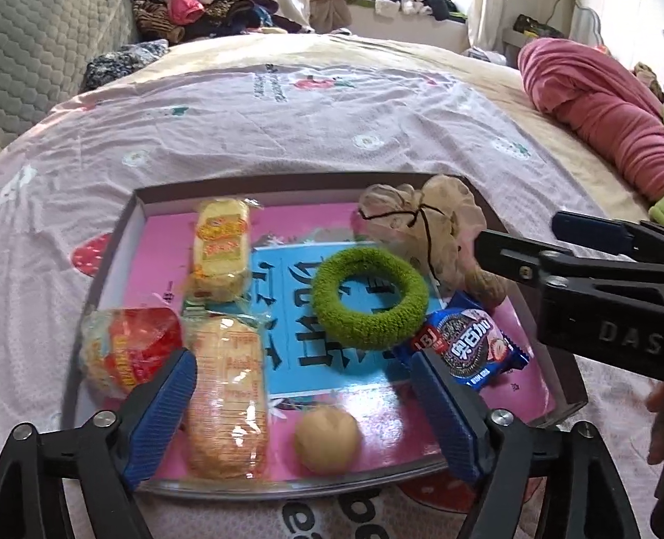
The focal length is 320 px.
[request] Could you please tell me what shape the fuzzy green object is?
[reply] The fuzzy green object is shaped like a ring.
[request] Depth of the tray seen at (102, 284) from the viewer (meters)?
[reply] 0.178 m
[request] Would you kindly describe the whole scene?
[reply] An assortment of packaged snacks and other small items is laid out on a surface with a dark rim, resting on patterned bedding. Black gripper parts with blue pads reach in from the lower edge and the right side. Clothes and folded fabric can be seen in the background.
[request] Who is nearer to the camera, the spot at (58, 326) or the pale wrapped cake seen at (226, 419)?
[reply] The pale wrapped cake seen at (226, 419)
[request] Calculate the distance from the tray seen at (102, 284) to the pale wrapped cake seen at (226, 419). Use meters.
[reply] 0.131 m
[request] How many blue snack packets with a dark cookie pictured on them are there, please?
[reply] There is one blue snack packet with a dark cookie pictured on it.
